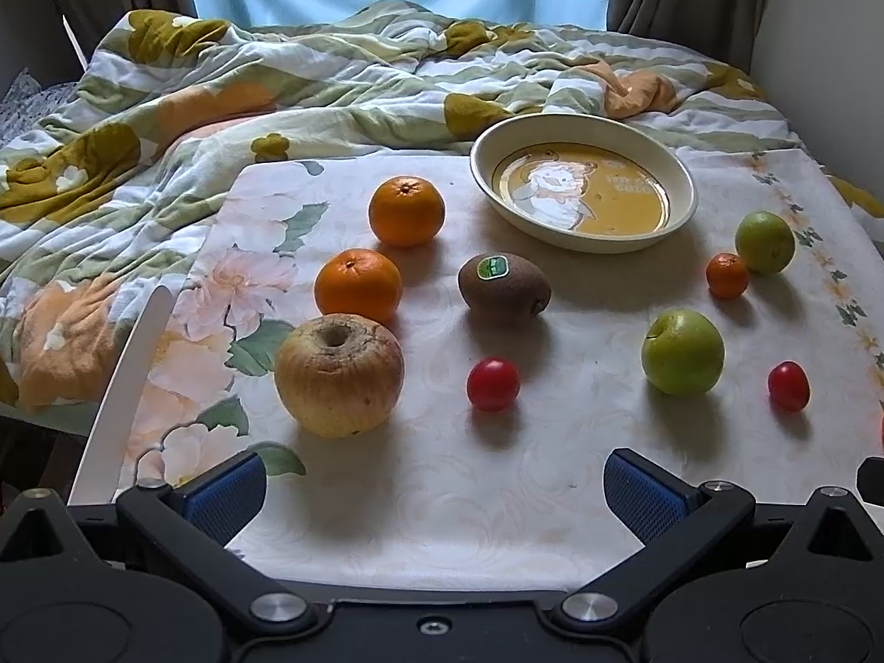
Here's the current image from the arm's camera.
Suppose the kiwi is moved to where the wrinkled yellow apple now sits. Which way does it go in the image, left or right? -> left
Name the side of the kiwi where the wrinkled yellow apple is, left or right. -> left
